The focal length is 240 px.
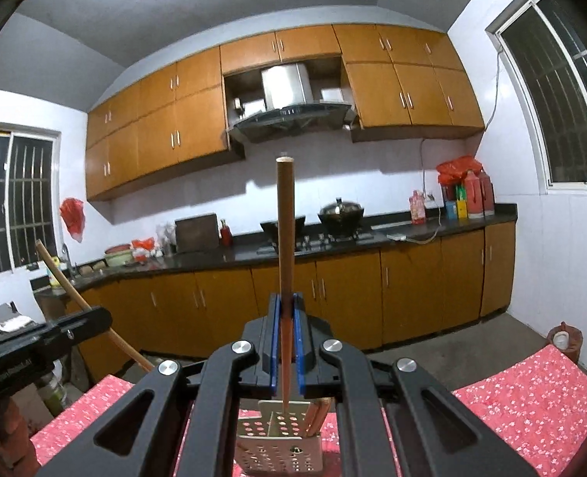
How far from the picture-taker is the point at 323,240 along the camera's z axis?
4.790 ft

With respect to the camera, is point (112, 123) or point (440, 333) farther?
point (112, 123)

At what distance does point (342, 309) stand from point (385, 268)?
353 millimetres

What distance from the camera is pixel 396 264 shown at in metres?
1.29

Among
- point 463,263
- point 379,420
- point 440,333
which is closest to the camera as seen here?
point 379,420

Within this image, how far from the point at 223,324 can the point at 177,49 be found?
7.627 ft

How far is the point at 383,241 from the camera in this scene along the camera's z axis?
4.190 feet

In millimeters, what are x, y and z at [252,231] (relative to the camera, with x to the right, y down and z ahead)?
(-332, -53, 1912)

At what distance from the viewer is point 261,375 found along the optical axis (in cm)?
6.8

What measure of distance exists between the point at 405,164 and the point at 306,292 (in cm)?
130.8

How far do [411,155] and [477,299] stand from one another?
4.103 feet

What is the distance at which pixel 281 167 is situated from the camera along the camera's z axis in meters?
0.08

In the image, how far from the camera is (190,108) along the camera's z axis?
4.811 feet

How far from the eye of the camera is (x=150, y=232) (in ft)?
6.59

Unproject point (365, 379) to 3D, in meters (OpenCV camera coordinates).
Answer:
(0.023, 0.044, 0.062)

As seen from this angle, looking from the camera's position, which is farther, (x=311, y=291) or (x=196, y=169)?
(x=196, y=169)

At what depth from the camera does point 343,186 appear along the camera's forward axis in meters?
1.81

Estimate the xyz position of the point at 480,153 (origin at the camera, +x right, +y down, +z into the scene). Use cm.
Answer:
(159.5, -72.0, 146.4)

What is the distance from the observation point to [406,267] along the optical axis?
1.29m

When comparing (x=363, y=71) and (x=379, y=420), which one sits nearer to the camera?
(x=379, y=420)

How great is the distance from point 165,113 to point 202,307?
1.48 meters

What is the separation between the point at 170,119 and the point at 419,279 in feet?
6.80

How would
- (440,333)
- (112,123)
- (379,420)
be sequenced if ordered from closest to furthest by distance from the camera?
(379,420), (440,333), (112,123)
